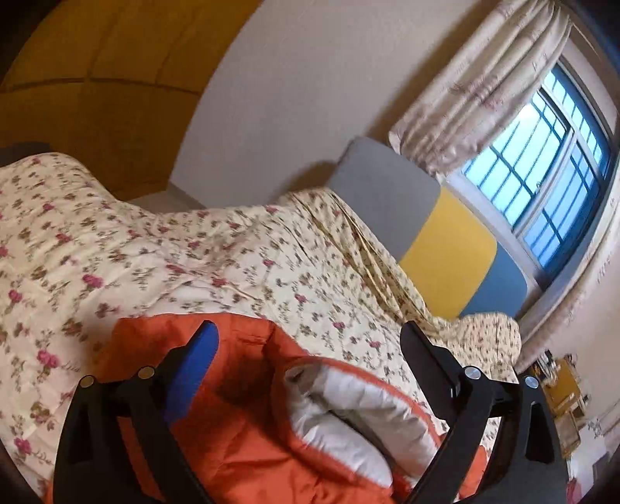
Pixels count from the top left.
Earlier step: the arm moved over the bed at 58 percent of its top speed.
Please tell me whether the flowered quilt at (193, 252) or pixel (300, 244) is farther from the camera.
pixel (300, 244)
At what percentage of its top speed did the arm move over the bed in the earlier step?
It moved at 58 percent of its top speed.
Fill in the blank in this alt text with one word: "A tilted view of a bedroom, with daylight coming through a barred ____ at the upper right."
Window
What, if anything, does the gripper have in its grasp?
Nothing, its fingers are open
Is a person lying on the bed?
No, nobody is lying on the bed.
